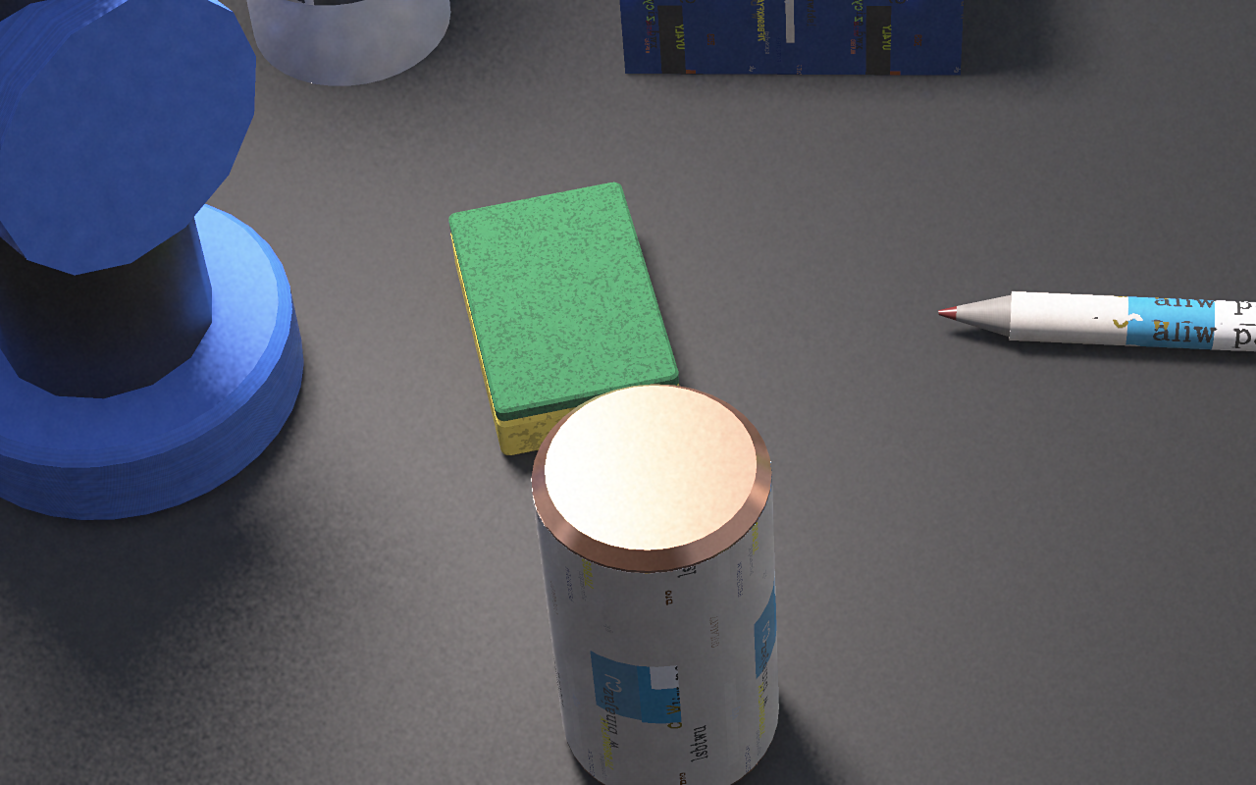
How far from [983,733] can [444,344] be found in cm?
23.8

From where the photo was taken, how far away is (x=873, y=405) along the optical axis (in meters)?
0.940

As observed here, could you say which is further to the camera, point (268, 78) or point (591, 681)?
point (268, 78)

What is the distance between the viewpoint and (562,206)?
975mm

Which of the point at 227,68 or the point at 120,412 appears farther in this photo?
the point at 120,412

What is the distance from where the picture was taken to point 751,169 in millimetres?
1016

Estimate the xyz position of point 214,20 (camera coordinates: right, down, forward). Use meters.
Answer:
(-0.121, -0.109, 0.823)

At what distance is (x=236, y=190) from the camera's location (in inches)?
40.31

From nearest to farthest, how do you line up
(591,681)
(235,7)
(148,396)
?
1. (591,681)
2. (148,396)
3. (235,7)

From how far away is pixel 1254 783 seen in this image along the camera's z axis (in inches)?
32.90

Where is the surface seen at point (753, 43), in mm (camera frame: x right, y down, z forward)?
(46, -128, 1036)

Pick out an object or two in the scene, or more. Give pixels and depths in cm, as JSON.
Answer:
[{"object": "sponge", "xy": [557, 307], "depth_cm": 94.4}]

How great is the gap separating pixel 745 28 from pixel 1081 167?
0.132 m

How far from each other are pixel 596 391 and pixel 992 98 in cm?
21.3

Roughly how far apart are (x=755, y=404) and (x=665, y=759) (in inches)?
6.42

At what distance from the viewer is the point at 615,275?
95.2 cm

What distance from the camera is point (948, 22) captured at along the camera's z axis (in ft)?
3.351

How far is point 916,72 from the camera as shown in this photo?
40.98 inches
